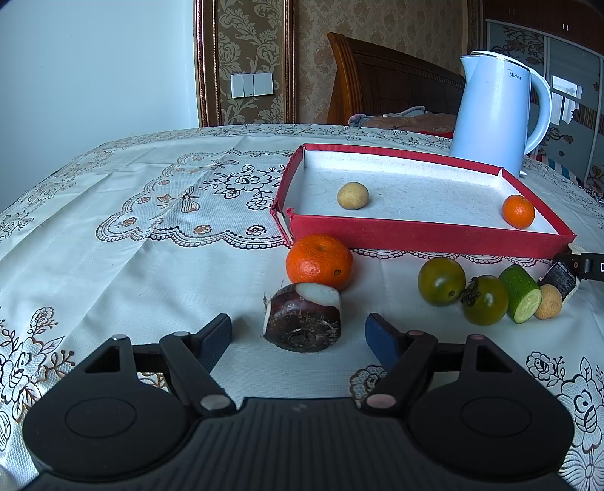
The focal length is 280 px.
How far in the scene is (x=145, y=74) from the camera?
0.71 m

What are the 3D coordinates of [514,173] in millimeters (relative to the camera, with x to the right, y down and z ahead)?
(398, -143, 394)

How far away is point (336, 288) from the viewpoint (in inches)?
7.09

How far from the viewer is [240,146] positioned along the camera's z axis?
0.48 m

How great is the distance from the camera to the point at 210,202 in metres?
0.30

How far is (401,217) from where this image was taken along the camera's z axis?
0.27m

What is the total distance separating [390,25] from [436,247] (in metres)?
1.71

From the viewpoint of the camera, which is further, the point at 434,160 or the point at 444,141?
the point at 444,141

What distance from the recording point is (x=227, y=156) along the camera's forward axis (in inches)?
17.00

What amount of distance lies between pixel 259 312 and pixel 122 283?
0.365 feet

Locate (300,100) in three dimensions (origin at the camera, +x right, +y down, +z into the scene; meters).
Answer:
(0.007, -0.668, 1.130)

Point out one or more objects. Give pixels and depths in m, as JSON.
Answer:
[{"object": "small tan longan", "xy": [352, 195], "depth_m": 0.269}, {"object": "desk", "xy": [151, 234], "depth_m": 0.242}, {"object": "larger mandarin", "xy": [319, 261], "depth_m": 0.175}, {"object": "small mandarin", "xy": [518, 212], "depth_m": 0.248}]

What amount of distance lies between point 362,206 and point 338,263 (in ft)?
0.40

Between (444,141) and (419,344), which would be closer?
(419,344)

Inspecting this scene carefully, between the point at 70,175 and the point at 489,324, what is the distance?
0.70 metres

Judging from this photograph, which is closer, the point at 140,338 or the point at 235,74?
the point at 140,338

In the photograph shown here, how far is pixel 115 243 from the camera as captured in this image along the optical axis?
0.24 meters

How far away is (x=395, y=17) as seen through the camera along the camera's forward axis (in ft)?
3.97
